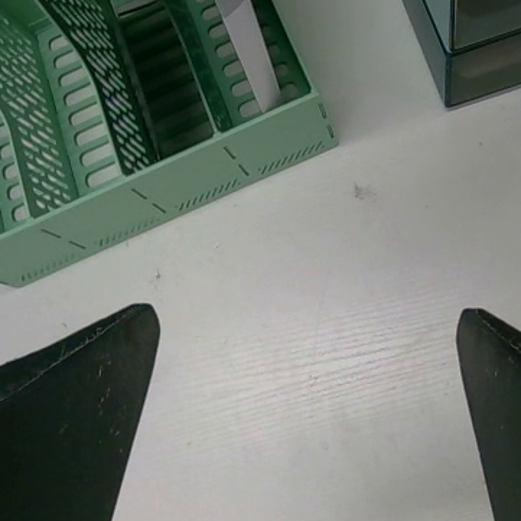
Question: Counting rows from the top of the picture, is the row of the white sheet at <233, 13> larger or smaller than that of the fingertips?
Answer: Smaller.

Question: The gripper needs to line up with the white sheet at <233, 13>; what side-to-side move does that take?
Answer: Left: 2.0 inches.

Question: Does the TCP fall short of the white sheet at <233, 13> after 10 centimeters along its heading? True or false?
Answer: True.

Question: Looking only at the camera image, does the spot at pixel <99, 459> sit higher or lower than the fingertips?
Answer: Lower.

